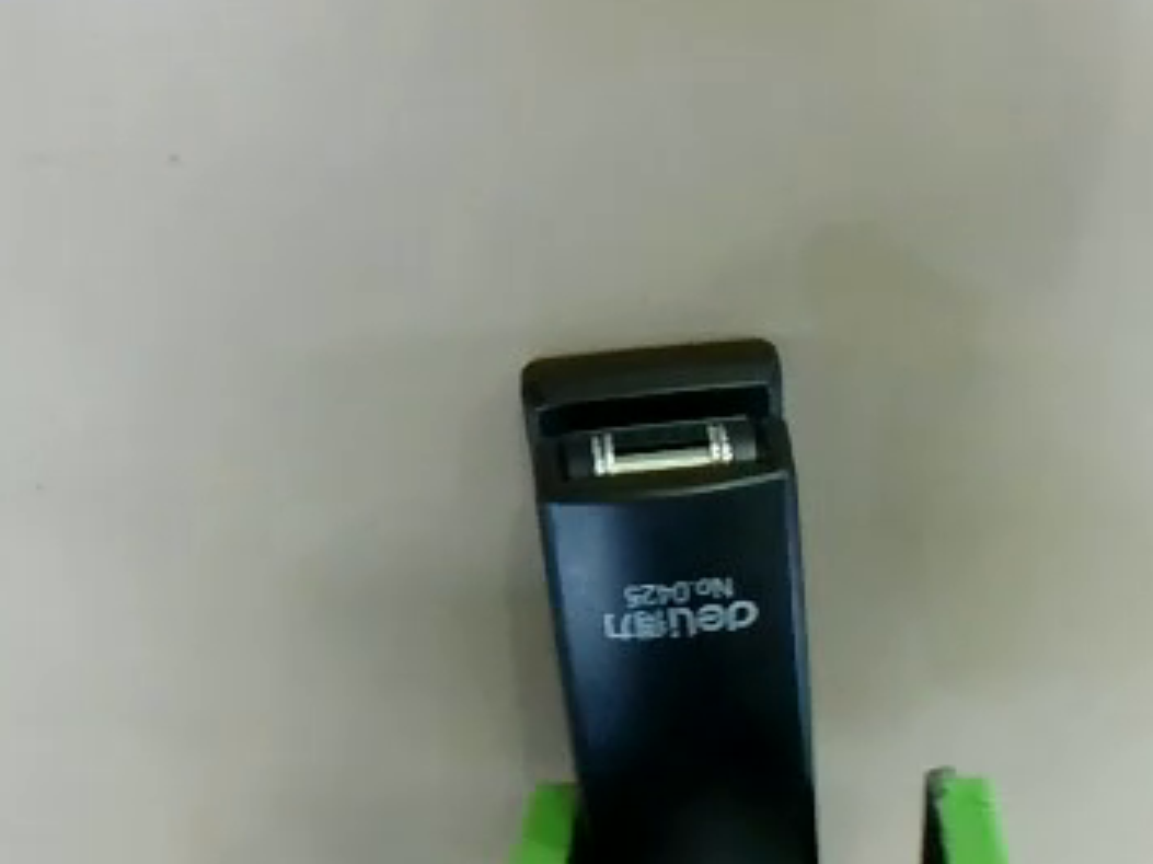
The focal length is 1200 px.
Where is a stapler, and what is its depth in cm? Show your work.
Location: (694, 776)
Endpoints: (576, 777), (808, 750)
Size in pixels = √((808 - 576)² + (777 - 750)²) = 234 px
Real size ≈ 2.7 cm
Depth = focal length × real size / size in pixels = 1200 × 2.7 / 234 = 13.8 cm
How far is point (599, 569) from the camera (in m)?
0.124
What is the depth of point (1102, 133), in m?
0.143
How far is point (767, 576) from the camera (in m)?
0.126
